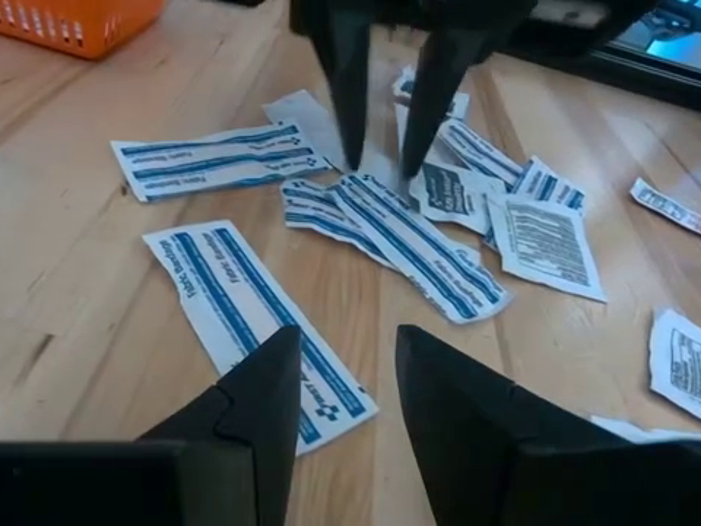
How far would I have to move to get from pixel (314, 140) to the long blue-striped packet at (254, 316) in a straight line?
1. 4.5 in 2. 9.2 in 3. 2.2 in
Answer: 1
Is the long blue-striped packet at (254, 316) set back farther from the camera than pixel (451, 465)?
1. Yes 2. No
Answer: 1
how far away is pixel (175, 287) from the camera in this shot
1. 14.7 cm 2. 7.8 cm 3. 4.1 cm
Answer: 1
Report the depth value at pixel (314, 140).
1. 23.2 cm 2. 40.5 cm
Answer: 1
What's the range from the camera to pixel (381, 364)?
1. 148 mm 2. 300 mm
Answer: 1
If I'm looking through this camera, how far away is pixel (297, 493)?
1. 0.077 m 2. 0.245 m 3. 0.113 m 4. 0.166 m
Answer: 3
